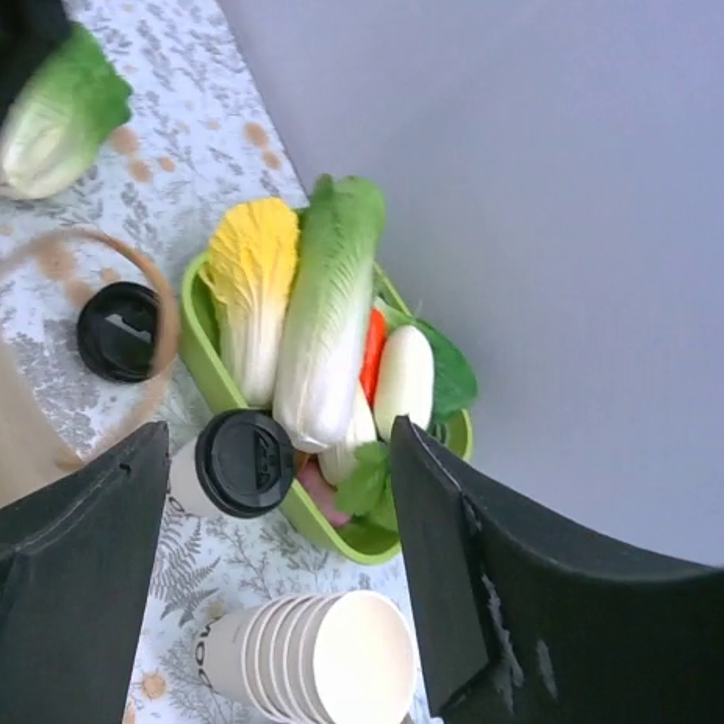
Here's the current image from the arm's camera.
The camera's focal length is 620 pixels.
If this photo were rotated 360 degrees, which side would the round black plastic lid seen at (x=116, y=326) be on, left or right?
left
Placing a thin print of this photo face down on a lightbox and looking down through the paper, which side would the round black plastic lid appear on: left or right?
right
